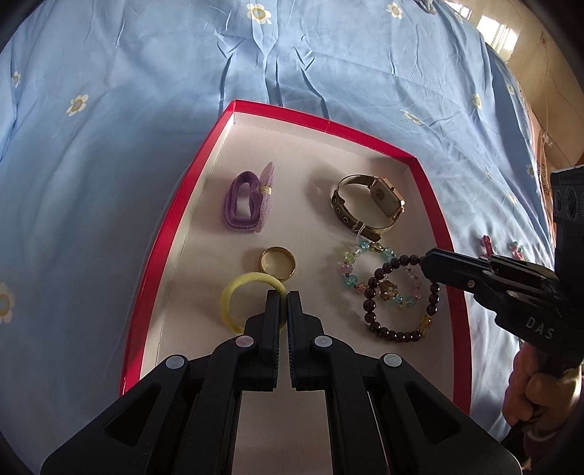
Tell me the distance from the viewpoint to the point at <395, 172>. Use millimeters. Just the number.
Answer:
220
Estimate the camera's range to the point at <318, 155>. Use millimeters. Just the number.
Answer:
204
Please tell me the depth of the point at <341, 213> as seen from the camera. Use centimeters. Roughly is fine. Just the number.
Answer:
17
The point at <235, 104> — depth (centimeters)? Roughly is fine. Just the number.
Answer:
18
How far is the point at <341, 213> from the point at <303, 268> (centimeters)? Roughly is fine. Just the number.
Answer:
6
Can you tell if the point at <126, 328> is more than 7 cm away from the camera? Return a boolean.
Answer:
true
